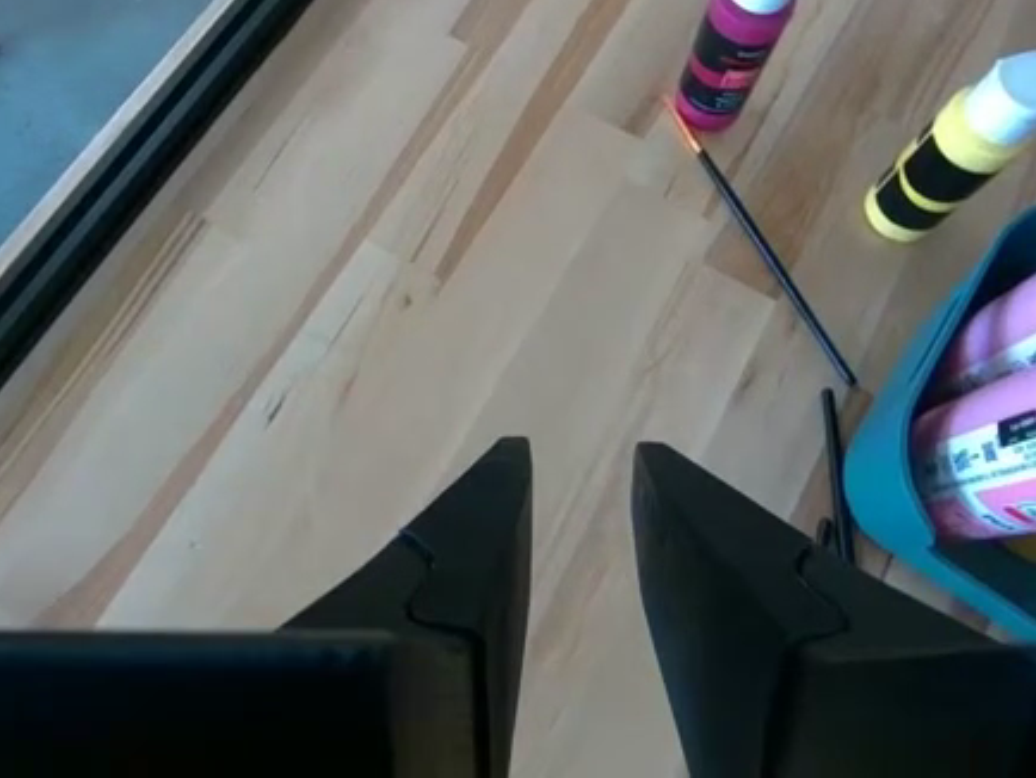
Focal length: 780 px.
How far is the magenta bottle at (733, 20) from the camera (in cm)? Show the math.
True span ~ 3.1 cm
Endpoints: (710, 9), (776, 42)
Span in the image = sqrt((776 - 710)**2 + (42 - 9)**2) = 74 px
Distance = focal length * true span / span in the image = 780 * 3.1 / 74 = 32.7 cm
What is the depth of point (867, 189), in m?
0.369
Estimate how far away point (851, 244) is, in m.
0.360
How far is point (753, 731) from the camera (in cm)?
6.6
